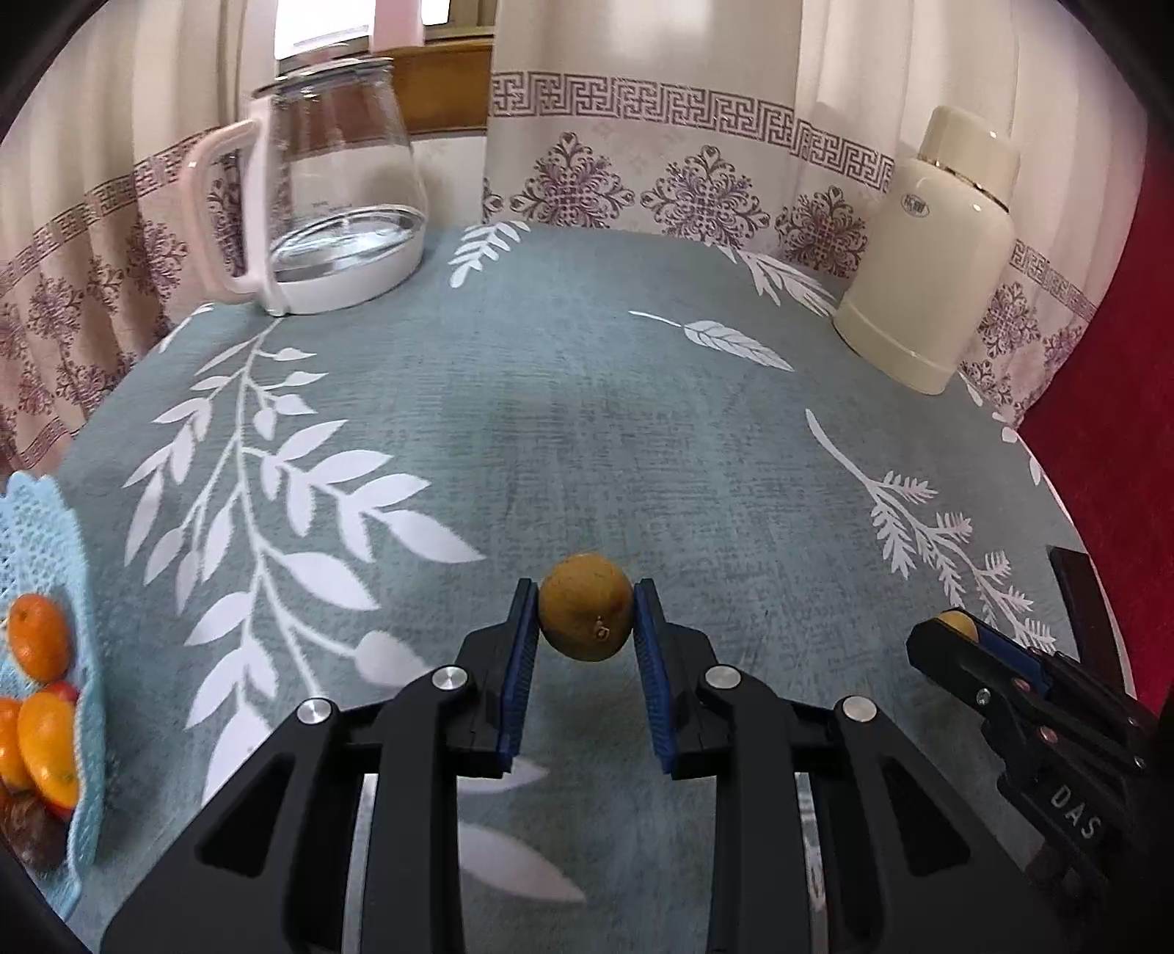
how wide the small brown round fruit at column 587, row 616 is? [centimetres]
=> 2.4 centimetres.
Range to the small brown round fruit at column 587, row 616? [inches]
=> 4.2 inches.
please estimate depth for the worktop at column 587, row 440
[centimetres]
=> 20.3 centimetres.
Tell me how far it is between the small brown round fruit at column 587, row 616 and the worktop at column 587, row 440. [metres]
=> 0.109 metres.
